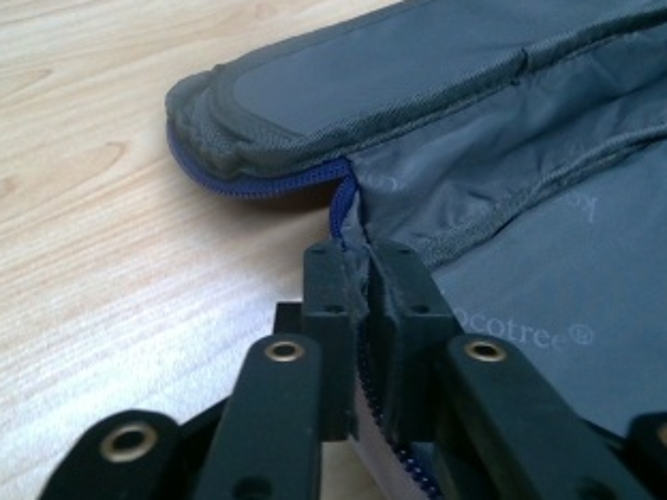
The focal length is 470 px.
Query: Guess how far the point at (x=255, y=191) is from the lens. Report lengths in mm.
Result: Approx. 137 millimeters.
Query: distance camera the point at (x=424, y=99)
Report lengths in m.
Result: Approx. 0.138 meters.
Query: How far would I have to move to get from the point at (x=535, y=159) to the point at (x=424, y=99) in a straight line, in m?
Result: Approx. 0.050 meters.
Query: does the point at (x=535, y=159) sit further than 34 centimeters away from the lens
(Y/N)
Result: N.
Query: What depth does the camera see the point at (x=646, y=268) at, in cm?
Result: Approx. 13.3 centimeters.
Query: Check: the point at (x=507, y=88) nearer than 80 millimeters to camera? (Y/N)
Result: N.
